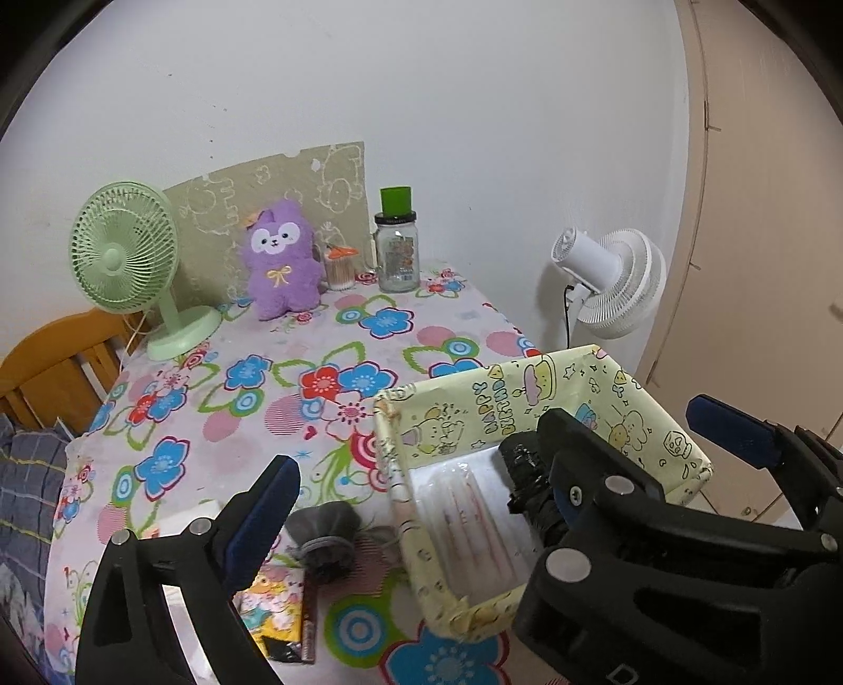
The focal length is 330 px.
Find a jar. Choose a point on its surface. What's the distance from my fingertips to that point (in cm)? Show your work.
Where the fingertips would meet: at (424, 452), depth ≈ 13.1 cm
Jar: at (397, 253), depth ≈ 52.8 cm
Ahead = object depth - fingertip depth = 52.8 - 13.1 = 39.7 cm
Right of the fingertips ≈ -4.7 cm
Down from the fingertips ≈ -23.0 cm
Total distance = √(ahead² + right² + down²) = √(39.7² + (-4.7)² + (-23.0)²) = 46.1 cm
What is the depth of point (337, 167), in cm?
52.9
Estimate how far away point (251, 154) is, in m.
0.453
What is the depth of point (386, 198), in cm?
48.3
